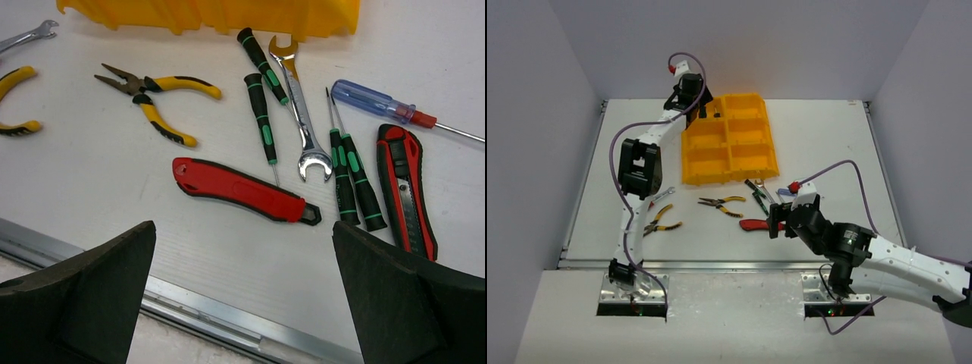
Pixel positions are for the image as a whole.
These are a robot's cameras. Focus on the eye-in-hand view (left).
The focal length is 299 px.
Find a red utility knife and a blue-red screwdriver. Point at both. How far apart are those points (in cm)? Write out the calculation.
Red utility knife: pixel (242, 190), depth: about 29.3 cm
Blue-red screwdriver: pixel (375, 101), depth: about 29.1 cm
Difference across the image: about 15.7 cm
Depth difference = 29.3 - 29.1 = 0.2 cm
Total distance = sqrt(difference across the image^2 + depth difference^2) = sqrt(15.7^2 + 0.2^2) = 15.7 cm
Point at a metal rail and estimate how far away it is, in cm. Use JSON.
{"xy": [228, 319], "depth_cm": 29.5}
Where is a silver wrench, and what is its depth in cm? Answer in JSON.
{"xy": [299, 114], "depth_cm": 31.3}
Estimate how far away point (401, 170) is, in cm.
27.1
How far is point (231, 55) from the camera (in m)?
0.340
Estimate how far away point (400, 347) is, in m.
0.086
